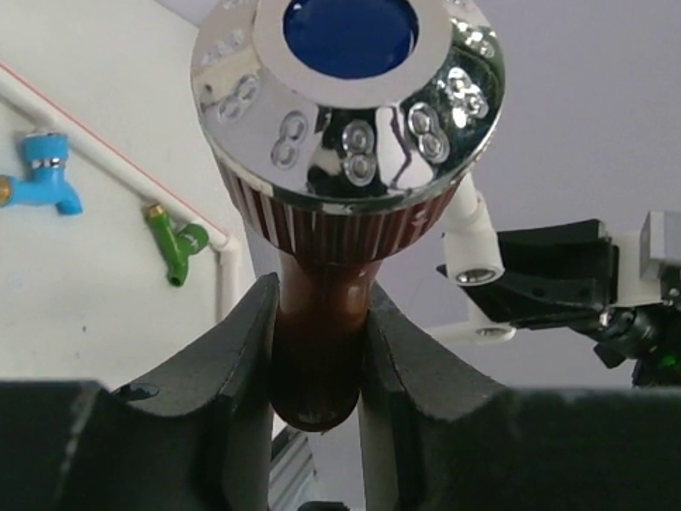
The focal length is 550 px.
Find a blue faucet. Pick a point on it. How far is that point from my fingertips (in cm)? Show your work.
Where the fingertips would meet: pixel (317, 282), depth ≈ 14.9 cm
Blue faucet: pixel (45, 152), depth ≈ 51.7 cm
Forward = object depth - fingertip depth = 51.7 - 14.9 = 36.8 cm
Right of the fingertips ≈ -26.0 cm
Down from the fingertips ≈ -7.9 cm
Total distance = √(forward² + right² + down²) = √(36.8² + (-26.0)² + (-7.9)²) = 45.7 cm
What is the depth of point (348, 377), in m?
0.115
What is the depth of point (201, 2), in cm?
89.4
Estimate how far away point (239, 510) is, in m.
0.081
